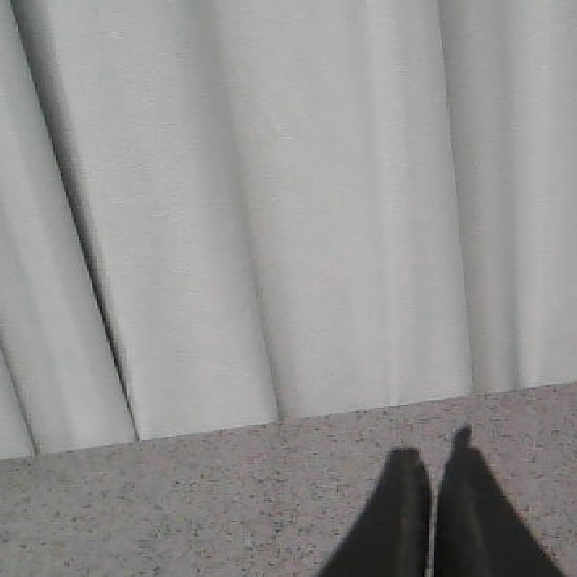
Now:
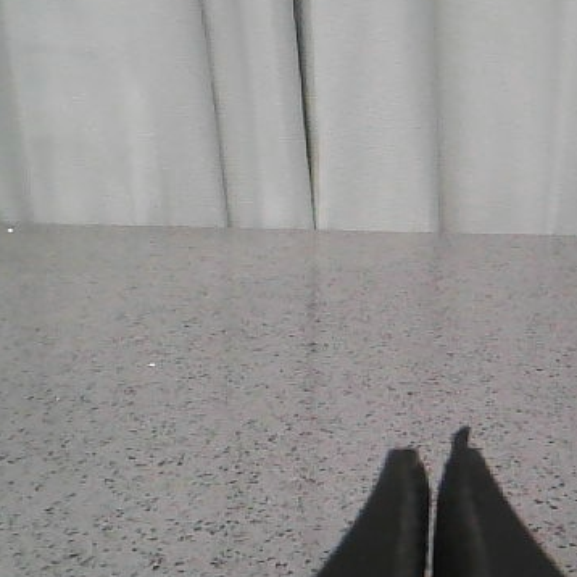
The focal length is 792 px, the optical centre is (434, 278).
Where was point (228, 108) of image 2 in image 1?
[12, 333]
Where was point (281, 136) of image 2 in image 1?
[81, 358]
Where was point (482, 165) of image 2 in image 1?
[315, 340]
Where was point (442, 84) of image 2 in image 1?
[259, 268]
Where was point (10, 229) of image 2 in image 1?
out of view
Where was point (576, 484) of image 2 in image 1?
out of view
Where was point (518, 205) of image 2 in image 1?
[358, 375]
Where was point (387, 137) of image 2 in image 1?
[205, 339]
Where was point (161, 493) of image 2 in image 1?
out of view
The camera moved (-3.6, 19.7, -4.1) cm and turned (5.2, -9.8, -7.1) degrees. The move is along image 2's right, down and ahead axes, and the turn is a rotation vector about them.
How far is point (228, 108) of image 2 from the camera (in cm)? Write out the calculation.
In image 1: (12, 333)
Lens distortion: small
Corrected for the turn = (12, 333) rotated by (-5.2, 9.8, 7.1) degrees = (163, 358)
Shift in y = 358 - 108 = 250 px
Pixels from centre = 358 - 278 = 80 px
Depth = (focal length × move down - pixels from centre × move ahead) / shift = (792 × 19.7 - 80 × (-4.1)) / 250 = (15602.4 - (-328)) / 250 = 15930.4 / 250 = 63.7 cm
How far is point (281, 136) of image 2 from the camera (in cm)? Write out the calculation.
In image 1: (81, 358)
Lens distortion: small
Corrected for the turn = (81, 358) rotated by (-5.2, 9.8, 7.1) degrees = (219, 390)
Shift in y = 390 - 136 = 254 px
Pixels from centre = 390 - 278 = 112 px
Depth = (focal length × move down - pixels from centre × move ahead) / shift = (792 × 19.7 - 112 × (-4.1)) / 254 = (15602.4 - (-459.2)) / 254 = 16061.6 / 254 = 63.2 cm
